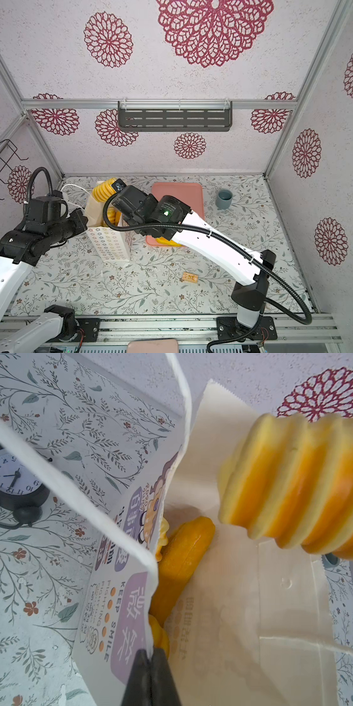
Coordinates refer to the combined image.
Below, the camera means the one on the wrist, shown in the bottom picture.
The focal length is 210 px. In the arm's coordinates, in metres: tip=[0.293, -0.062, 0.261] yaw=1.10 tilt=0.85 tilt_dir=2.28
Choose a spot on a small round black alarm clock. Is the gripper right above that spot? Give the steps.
Small round black alarm clock: at (13, 484)
Spot straight below the gripper: (113, 642)
Error right in the image ≈ -0.113 m
Error up in the image ≈ 0.185 m
Image right, in the arm's axes = (cos(yaw), sin(yaw)) = (cos(1.10), sin(1.10)) = (0.454, 0.891)
Image up, in the arm's axes = (-sin(yaw), cos(yaw)) = (-0.891, 0.454)
Move = error right * image right + error up * image up = -0.113 * (0.454, 0.891) + 0.185 * (-0.891, 0.454) = (-0.216, -0.017) m
New position = tip + move = (0.293, -0.062) + (-0.216, -0.017) = (0.077, -0.079) m
Distance to move = sqrt((-0.216)^2 + (-0.017)^2) = 0.217 m
Lined up (within 0.02 m)? 0.217 >= 0.02, so no
